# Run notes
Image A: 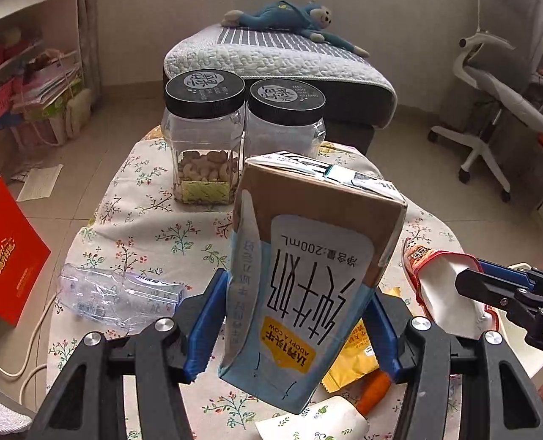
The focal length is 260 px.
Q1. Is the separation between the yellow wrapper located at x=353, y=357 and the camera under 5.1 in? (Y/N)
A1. N

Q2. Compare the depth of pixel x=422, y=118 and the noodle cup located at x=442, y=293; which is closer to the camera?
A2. The noodle cup located at x=442, y=293 is nearer.

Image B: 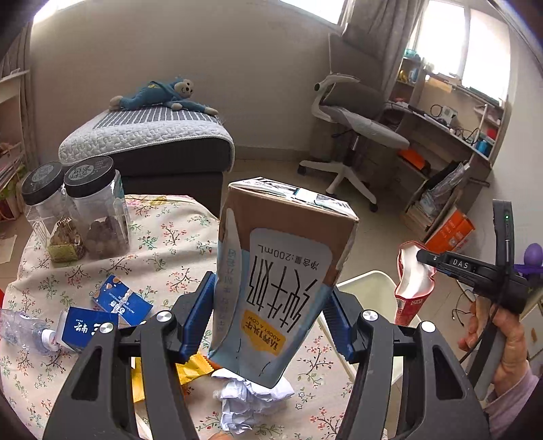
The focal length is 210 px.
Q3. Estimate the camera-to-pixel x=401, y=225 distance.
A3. I'd estimate 46.2 in.

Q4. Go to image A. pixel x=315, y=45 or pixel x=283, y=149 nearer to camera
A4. Going with pixel x=283, y=149.

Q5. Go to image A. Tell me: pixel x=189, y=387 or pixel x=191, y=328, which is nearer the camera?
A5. That would be pixel x=191, y=328.

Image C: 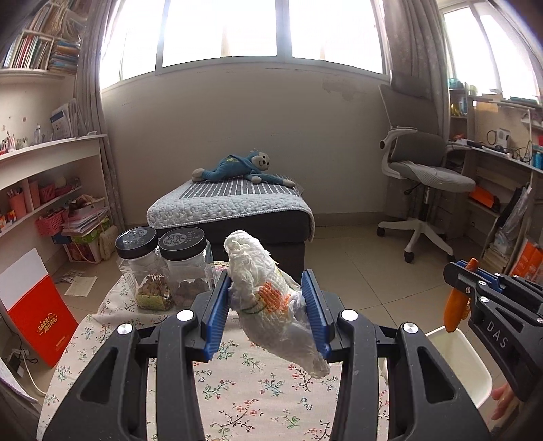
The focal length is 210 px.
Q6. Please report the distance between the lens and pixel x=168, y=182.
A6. Approximately 46.5 in.

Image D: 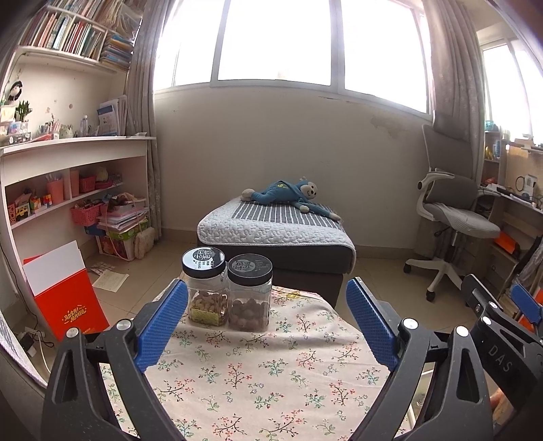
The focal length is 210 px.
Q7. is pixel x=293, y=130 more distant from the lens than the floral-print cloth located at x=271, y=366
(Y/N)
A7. Y

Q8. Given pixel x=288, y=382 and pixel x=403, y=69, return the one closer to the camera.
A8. Pixel x=288, y=382 is closer.

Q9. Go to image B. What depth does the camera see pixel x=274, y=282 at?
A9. Approximately 3.2 in.

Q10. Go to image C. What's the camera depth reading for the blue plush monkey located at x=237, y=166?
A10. I'd say 35.8 in.

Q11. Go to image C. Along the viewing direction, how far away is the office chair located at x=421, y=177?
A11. 30.8 in or so.

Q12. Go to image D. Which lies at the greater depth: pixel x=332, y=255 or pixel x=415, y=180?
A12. Pixel x=415, y=180 is more distant.

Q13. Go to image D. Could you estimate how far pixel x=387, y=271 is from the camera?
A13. It's 46.0 in away.

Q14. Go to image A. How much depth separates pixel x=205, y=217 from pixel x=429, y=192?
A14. Something like 21.4 in.

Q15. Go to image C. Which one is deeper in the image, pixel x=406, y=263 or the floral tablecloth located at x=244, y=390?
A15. pixel x=406, y=263

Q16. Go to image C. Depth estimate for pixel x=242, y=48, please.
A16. 36.3 in or so.

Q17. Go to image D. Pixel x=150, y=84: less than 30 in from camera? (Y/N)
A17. N

